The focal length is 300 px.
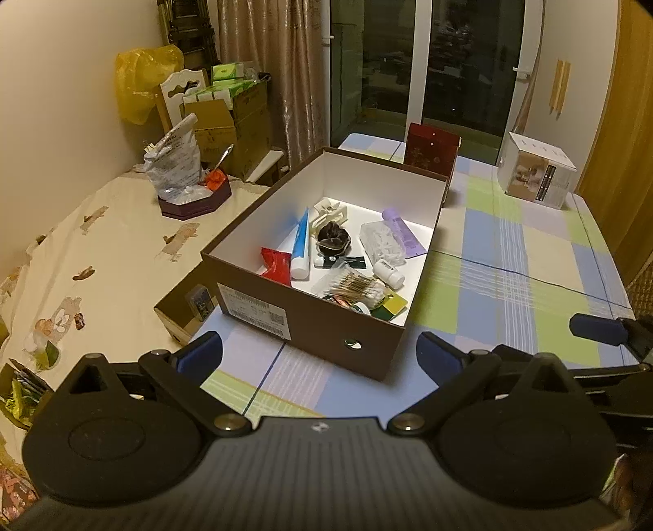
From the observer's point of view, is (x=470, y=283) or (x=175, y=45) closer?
(x=470, y=283)

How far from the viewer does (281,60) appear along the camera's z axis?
137.8cm

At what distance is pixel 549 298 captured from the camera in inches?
16.16

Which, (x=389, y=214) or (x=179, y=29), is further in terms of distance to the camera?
(x=179, y=29)

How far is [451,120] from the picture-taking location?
2434 mm

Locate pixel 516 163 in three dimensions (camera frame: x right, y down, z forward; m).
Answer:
(0.461, -0.225, 0.574)

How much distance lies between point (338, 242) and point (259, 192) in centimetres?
73.2

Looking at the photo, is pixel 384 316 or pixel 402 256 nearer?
pixel 384 316

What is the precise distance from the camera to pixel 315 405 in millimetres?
310

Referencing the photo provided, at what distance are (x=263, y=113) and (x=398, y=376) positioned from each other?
135.8 centimetres

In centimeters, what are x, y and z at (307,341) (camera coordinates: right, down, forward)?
(-1.4, 9.3, 33.9)

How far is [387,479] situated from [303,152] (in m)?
1.817

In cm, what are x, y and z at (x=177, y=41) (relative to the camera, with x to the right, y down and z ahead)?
(-80.4, -124.0, 125.3)

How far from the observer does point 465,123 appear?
2368 millimetres

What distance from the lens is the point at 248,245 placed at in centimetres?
41.2

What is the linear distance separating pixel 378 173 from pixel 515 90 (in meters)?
1.498

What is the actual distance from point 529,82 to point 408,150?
49.37 inches

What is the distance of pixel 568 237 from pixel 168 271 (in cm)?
107.5

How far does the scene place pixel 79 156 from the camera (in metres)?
1.033

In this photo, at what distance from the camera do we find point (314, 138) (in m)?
1.743

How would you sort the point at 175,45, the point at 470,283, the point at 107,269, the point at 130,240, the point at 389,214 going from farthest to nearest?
the point at 175,45, the point at 130,240, the point at 107,269, the point at 389,214, the point at 470,283

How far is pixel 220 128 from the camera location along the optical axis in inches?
43.10

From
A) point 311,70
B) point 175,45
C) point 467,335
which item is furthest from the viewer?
point 311,70
